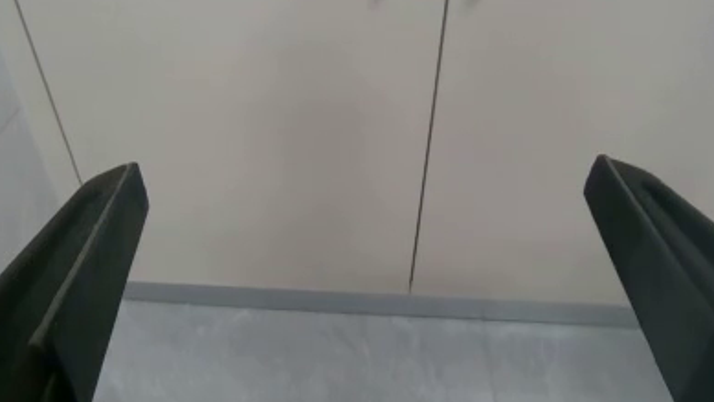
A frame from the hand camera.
**What is the Euclidean distance between the spot at pixel x=395, y=353 and the cabinet doors at x=437, y=89?**
approximately 0.408 meters

**Please tell me the depth of the cabinet doors at x=437, y=89 as seen from the camera.**
approximately 0.565 meters

**Report the depth value at the spot at pixel x=465, y=22.**
approximately 0.520 meters

**Judge whether the spot at pixel x=424, y=206 lies more than 0.85 meters away from the camera.**
nope

